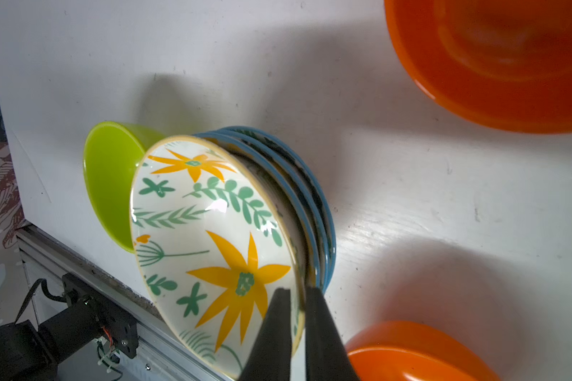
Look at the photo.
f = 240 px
1. Distance from the end of the fingers to the glossy plain-orange round bowl at 514,28, please. (Unit: cm) Digits only.
15.8
2. Robot, how far up or down in your own frame do you need to shift to line up with the orange bowl at 396,350, in cm?
5.0 down
3. Which way must you shift to be aligned with the orange bowl at 396,350: left or right?
right
4. aligned with the cream floral bowl at 214,252 within 3.8 cm?
no
